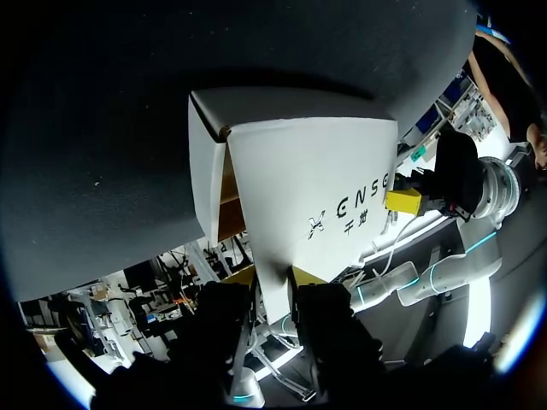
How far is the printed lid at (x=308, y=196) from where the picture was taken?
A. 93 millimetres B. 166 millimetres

A.

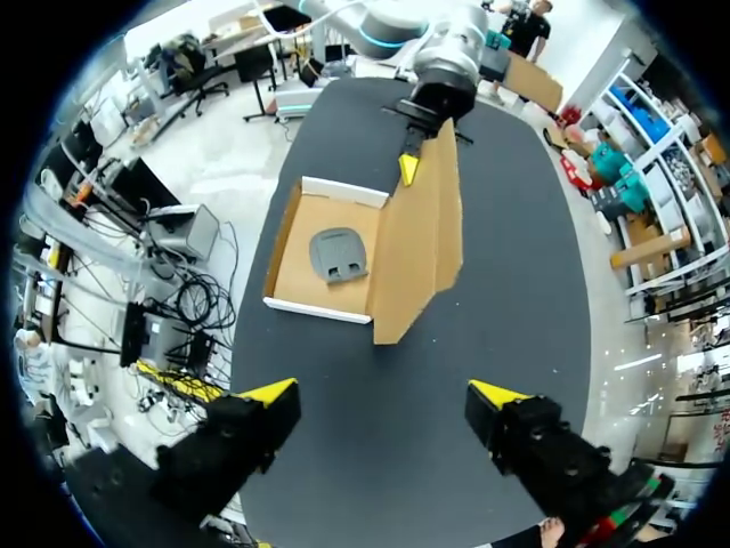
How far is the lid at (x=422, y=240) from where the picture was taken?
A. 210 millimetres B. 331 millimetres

A.

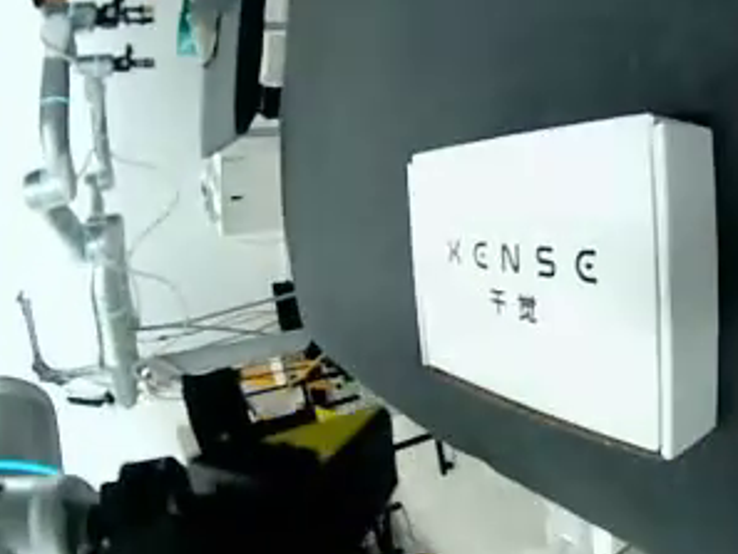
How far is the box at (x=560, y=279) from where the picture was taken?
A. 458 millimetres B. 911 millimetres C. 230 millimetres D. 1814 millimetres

C.

